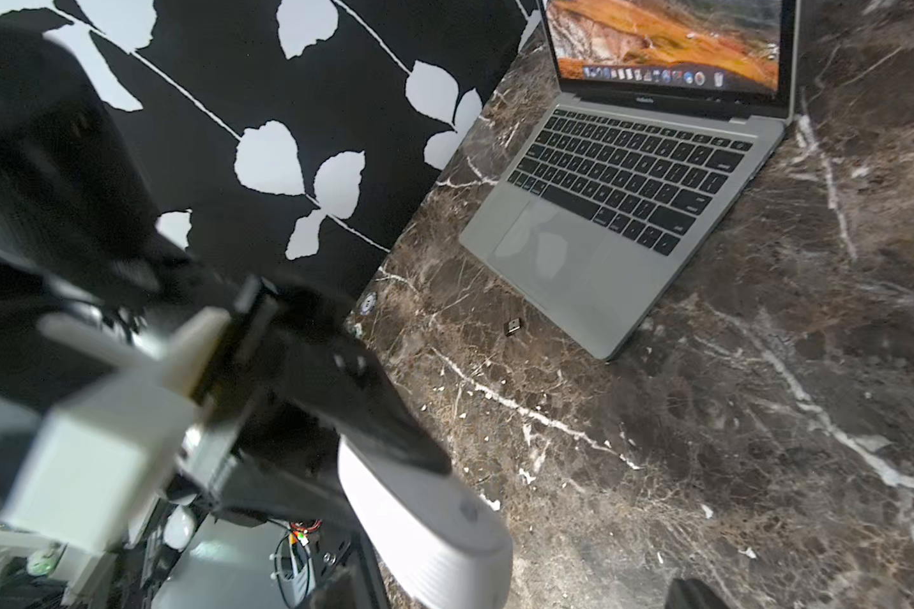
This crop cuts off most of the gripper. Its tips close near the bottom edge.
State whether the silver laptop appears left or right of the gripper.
right

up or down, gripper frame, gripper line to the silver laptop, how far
14.8 centimetres up

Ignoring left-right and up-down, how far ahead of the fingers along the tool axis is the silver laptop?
36.6 centimetres

